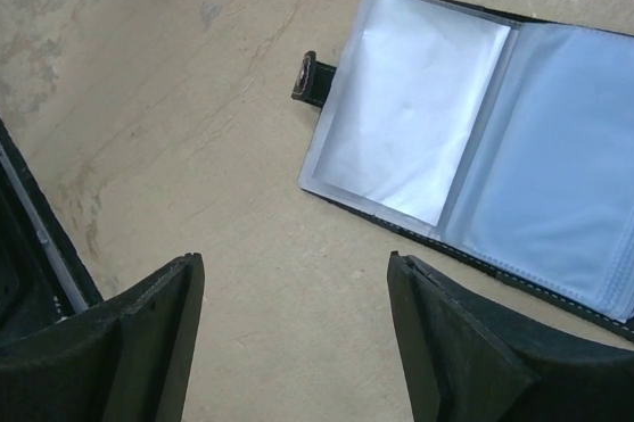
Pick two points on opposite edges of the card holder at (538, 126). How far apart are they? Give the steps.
Actual size ≈ 10.0 cm
Edge pixels: (477, 266), (581, 29)
Size in the image = √((581 − 477)² + (266 − 29)²) = 259 px
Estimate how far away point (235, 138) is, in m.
0.274
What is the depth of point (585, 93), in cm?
18.2
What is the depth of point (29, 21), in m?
0.389
